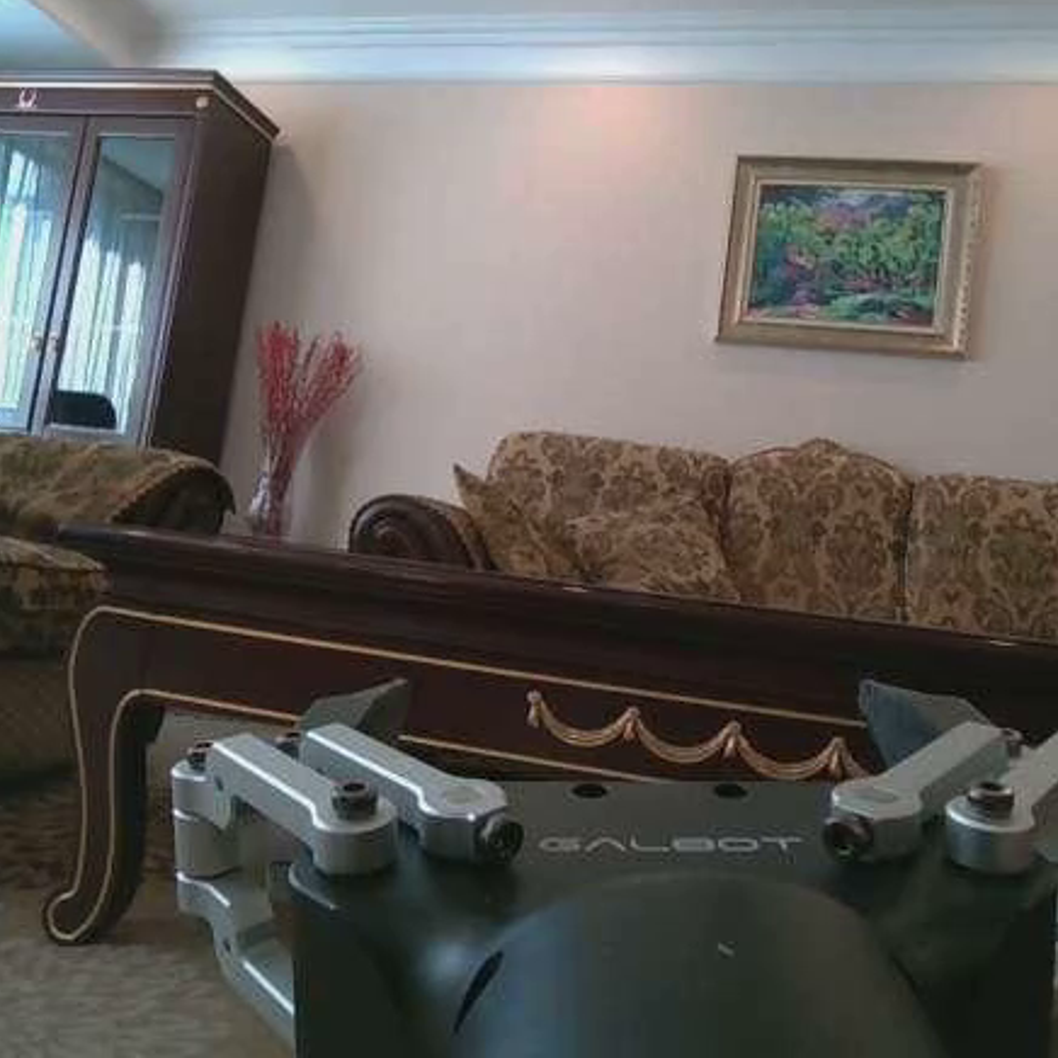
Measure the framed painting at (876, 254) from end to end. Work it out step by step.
Actual size ≈ 80.4 cm
Opposite edges: (729, 245), (973, 260)
Size in pixels = sqrt((973 - 729)^2 + (260 - 245)^2) = 244 px
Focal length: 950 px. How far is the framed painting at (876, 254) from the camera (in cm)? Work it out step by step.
Distance = focal length * actual size / size in pixels = 950 * 80.4 / 244 = 313.0 cm
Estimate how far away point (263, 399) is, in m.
3.376
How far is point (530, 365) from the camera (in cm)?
340.5
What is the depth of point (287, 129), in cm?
375.5
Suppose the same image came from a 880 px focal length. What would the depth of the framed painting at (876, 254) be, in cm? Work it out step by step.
Distance = focal length * actual size / size in pixels = 880 * 80.4 / 244 = 290.0 cm
